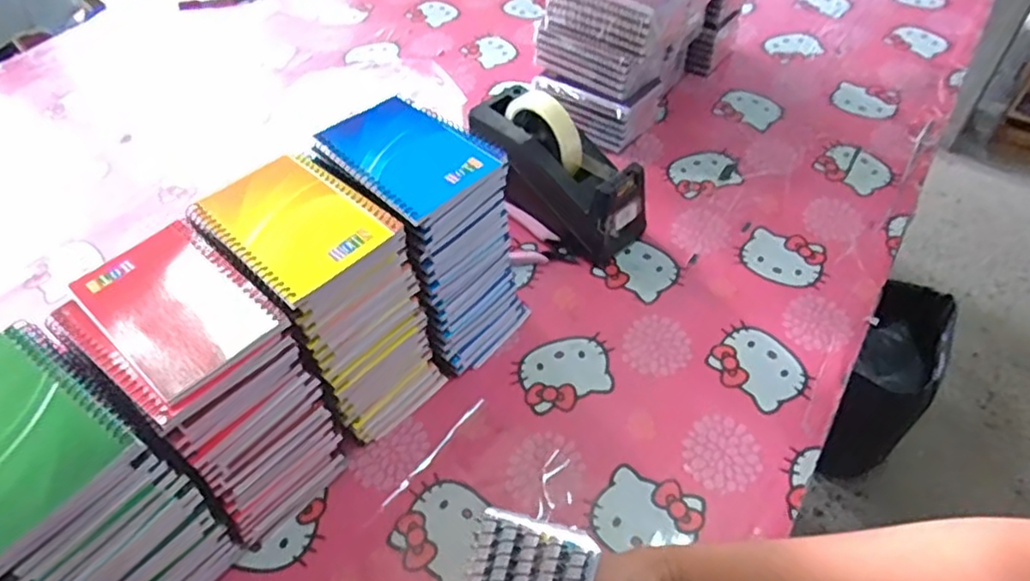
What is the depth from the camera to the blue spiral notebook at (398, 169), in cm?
48.8
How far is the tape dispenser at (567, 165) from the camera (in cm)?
67.3
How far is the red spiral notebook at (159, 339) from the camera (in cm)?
40.5
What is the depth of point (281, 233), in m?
0.44
